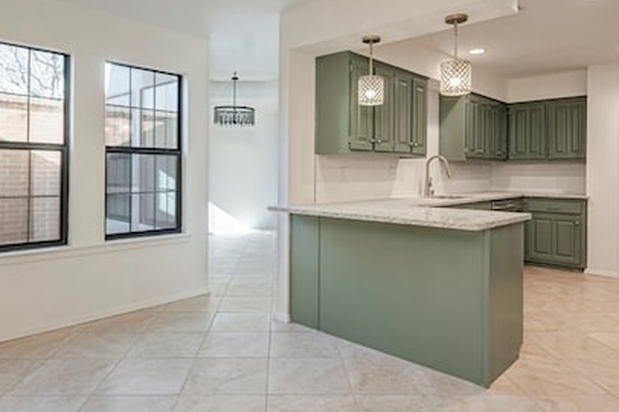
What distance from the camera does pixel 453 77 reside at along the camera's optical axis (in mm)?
2899

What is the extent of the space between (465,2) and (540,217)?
4.18m

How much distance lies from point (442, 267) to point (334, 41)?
72.3 inches

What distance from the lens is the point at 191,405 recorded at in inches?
92.0

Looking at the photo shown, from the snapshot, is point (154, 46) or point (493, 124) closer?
point (154, 46)

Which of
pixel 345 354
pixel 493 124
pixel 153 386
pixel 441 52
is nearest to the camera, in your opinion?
pixel 153 386

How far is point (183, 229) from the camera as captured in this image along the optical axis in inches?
167

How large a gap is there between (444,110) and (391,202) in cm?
180

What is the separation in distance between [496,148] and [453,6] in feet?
12.7

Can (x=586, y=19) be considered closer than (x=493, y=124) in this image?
Yes

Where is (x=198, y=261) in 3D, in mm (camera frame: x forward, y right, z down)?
(4365, -1110, 542)

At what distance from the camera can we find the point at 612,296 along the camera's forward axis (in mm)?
4545

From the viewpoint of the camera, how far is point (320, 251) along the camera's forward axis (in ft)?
11.3

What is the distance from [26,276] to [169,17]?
2.36m

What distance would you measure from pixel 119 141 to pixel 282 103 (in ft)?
4.89

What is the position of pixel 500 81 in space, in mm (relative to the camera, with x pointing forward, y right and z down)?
(6098, 2653, -1748)

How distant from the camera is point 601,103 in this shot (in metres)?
5.39

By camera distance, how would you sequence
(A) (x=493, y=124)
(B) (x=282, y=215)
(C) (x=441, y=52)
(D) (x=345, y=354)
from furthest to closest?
(A) (x=493, y=124) → (C) (x=441, y=52) → (B) (x=282, y=215) → (D) (x=345, y=354)

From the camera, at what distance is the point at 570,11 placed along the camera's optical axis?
3.57 meters

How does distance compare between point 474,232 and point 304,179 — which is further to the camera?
point 304,179

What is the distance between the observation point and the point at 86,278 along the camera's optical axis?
11.7 ft

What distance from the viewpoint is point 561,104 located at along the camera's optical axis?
231 inches

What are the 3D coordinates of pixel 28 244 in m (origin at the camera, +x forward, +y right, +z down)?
(3.31, -2.18, 0.29)
